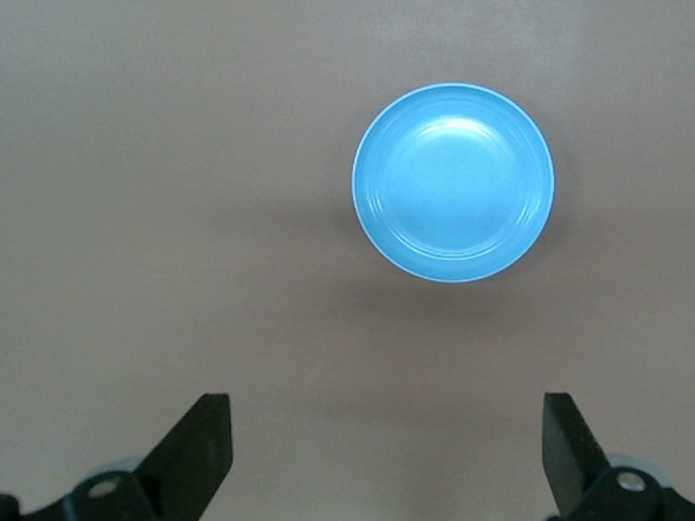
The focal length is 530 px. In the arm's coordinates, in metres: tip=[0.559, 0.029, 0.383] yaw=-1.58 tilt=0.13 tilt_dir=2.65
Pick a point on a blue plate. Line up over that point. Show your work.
Blue plate: pixel (452, 164)
Spot straight below the gripper: (434, 187)
Gap right in the picture ≈ 0.018 m
Gap up in the picture ≈ 0.023 m
Picture right, in the arm's axes = (cos(yaw), sin(yaw)) = (cos(-1.58), sin(-1.58)) = (-0.009, -1.000)
Picture up, in the arm's axes = (-sin(yaw), cos(yaw)) = (1.000, -0.009)
Move = gap right × picture right + gap up × picture up = 0.018 × (-0.009, -1.000) + 0.023 × (1.000, -0.009) = (0.023, -0.018) m
Target = tip + move = (0.559, 0.029) + (0.023, -0.018) = (0.582, 0.011) m
Distance to move = √(0.023² + (-0.018)²) = 0.029 m
Lined up to begin with (within 0.02 m)? 0.029 ≥ 0.02, so no
